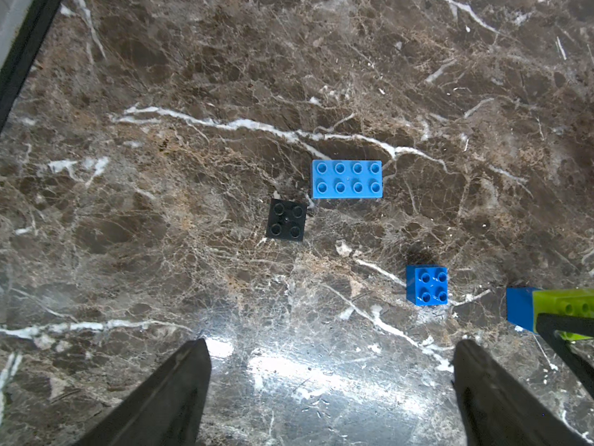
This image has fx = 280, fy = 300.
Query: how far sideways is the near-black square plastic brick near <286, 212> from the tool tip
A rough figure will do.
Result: About 4 centimeters left.
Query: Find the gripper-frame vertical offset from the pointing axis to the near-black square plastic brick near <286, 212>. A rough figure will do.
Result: Move 3 centimeters down.
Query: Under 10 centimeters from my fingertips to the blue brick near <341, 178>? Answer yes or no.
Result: no
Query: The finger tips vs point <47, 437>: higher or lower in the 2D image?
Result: The finger tips are higher in the 2D image.
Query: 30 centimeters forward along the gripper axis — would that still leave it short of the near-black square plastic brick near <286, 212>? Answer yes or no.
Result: no
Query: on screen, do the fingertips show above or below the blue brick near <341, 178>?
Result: In the shot, the fingertips are below the blue brick near <341, 178>.
